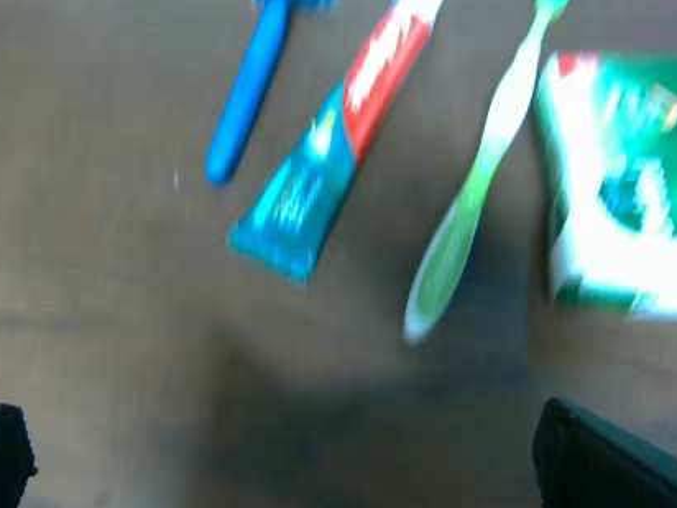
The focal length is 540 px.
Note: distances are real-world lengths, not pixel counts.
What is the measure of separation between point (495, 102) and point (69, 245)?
0.596 ft

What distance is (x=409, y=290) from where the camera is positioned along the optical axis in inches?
7.56

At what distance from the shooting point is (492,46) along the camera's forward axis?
23.6cm

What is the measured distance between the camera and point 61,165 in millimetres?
228

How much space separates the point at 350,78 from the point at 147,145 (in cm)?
9.4

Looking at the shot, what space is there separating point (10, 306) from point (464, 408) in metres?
0.17

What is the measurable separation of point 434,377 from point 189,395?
8.3 cm

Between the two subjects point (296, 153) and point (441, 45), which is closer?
point (296, 153)

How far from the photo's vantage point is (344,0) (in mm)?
256

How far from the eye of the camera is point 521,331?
18.3 cm

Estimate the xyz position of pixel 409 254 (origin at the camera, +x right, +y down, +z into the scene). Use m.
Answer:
(0.025, 0.000, 0.198)

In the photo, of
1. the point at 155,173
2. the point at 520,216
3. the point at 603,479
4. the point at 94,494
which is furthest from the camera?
the point at 155,173

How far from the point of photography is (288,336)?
0.616 ft

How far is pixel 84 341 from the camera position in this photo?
0.629 feet

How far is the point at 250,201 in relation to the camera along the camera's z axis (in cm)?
21.2

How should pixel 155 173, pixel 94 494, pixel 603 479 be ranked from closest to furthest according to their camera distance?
pixel 603 479 → pixel 94 494 → pixel 155 173

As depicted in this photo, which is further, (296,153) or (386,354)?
(296,153)

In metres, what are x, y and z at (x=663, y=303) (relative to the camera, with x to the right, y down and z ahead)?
(0.093, 0.014, 0.167)

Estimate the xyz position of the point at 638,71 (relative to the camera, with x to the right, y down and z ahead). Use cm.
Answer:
(9.9, -6.1, 19.0)

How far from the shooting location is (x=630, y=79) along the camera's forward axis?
0.618ft

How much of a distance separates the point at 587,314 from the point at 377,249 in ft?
0.23
